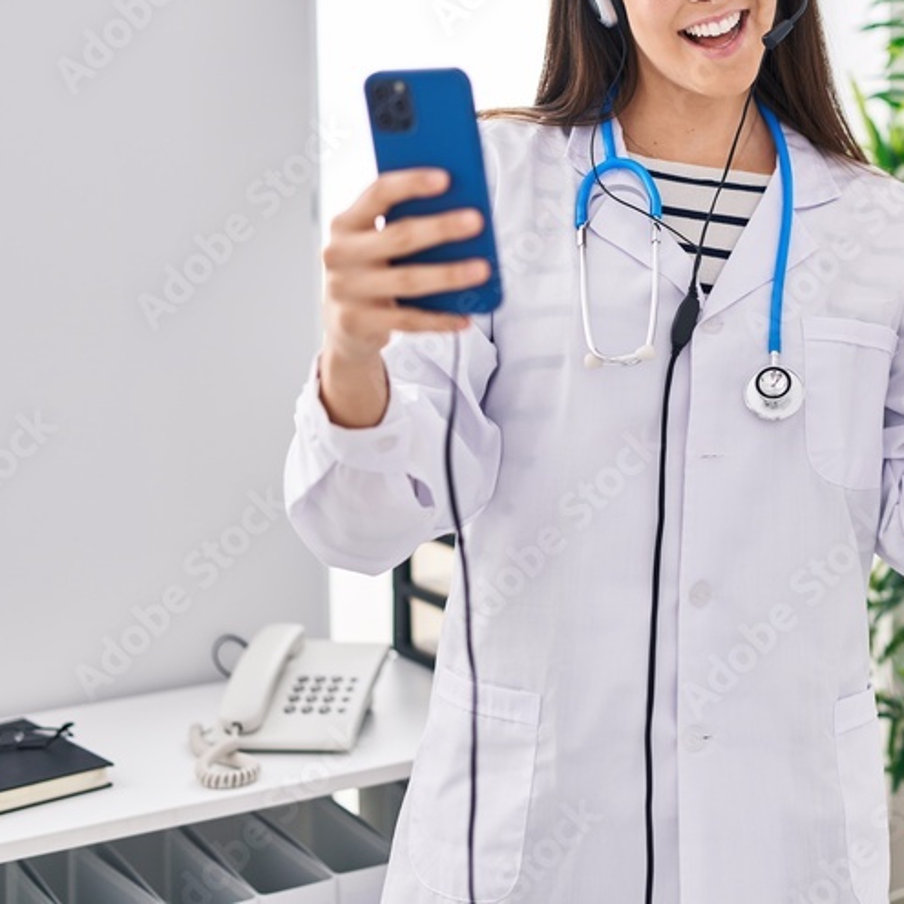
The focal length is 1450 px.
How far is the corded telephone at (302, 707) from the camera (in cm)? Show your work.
Edge pixels: (191, 725), (363, 723)
Physical size across the line of sight ≈ 21.9 cm
Size in the image = √((363 − 191)² + (725 − 723)²) = 172 px
Depth = focal length × physical size ÷ size in the image = 1450 × 21.9 ÷ 172 = 184.6 cm
